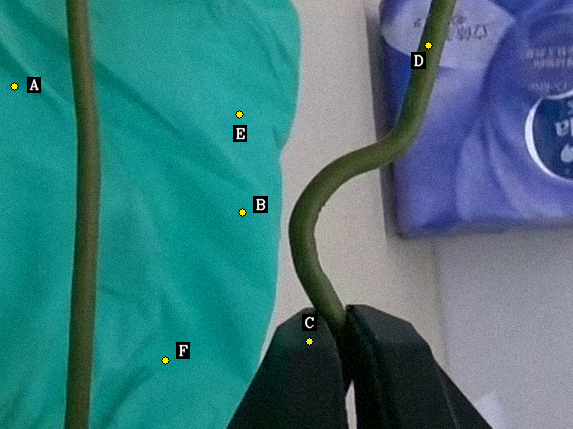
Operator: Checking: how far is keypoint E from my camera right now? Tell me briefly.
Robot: Roughly 32.2 cm from the viewpoint.
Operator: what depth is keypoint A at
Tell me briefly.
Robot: 18.1 cm from the camera.
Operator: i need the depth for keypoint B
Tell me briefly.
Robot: Looks like 29.5 cm.
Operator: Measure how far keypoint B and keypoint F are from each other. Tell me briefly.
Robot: Just about 8.9 cm.
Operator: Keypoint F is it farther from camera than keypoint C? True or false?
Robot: True.
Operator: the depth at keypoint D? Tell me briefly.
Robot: I'd estimate 11.5 cm.
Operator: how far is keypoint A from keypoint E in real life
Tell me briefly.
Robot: It comes to 15.3 cm.
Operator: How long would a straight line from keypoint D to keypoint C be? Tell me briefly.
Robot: Looks like 6.5 cm.
